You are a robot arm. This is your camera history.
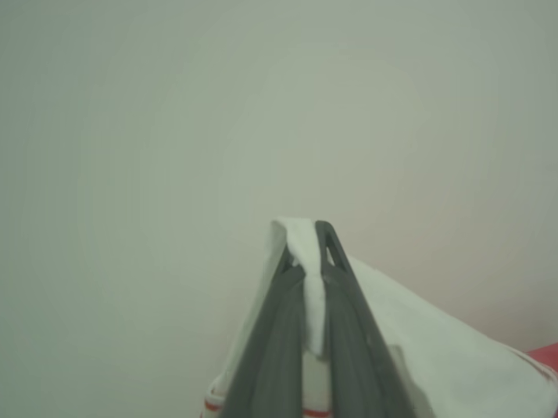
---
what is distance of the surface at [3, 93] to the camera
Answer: 0.210 meters.
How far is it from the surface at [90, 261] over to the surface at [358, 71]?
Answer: 0.275 meters.
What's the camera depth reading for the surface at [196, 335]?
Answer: 0.234 meters.
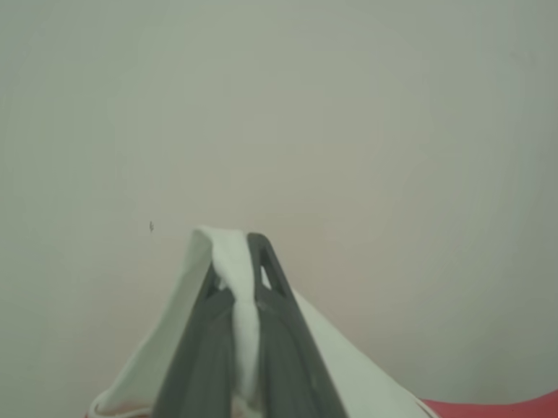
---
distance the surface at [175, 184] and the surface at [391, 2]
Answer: 0.281 meters.
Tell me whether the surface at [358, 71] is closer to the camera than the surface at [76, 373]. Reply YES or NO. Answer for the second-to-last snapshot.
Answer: NO.
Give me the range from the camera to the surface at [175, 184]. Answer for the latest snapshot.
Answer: 0.307 meters.
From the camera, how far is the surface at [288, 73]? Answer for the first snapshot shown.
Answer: 0.247 meters.
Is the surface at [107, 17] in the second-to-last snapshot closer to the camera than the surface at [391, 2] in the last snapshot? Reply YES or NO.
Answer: YES.
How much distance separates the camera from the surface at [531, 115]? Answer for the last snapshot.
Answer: 0.501 meters.
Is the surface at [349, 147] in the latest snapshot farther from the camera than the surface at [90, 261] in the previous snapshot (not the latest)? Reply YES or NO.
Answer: YES.
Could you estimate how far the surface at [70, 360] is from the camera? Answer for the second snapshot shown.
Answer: 0.282 meters.
